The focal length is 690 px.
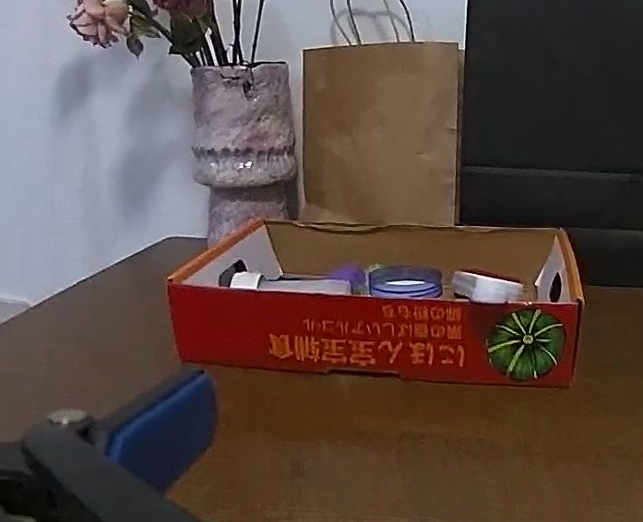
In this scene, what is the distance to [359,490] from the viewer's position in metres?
0.390

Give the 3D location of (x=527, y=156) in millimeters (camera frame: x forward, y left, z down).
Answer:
(707, -219, -112)

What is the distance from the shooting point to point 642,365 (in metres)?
0.512

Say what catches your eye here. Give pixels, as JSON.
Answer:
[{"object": "clear purple-tinted round tub", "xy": [406, 281]}]

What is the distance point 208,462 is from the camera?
1.390 ft

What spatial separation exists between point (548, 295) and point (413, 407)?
8.47 inches

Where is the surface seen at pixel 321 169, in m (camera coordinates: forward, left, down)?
(0.854, 0.001, -0.114)

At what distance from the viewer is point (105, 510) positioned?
0.071m

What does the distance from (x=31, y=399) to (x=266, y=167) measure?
1.373ft

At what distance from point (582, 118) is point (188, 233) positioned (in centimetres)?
59.0

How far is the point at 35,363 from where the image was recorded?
57.2 centimetres

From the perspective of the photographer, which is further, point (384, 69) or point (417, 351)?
point (384, 69)

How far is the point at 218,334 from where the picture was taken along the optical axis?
1.814 feet

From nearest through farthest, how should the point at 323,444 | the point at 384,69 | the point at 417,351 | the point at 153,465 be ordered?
1. the point at 153,465
2. the point at 323,444
3. the point at 417,351
4. the point at 384,69

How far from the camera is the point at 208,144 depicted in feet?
2.675

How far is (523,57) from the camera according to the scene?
0.685 m

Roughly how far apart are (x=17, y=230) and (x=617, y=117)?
38.59 inches

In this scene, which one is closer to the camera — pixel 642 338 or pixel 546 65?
pixel 642 338
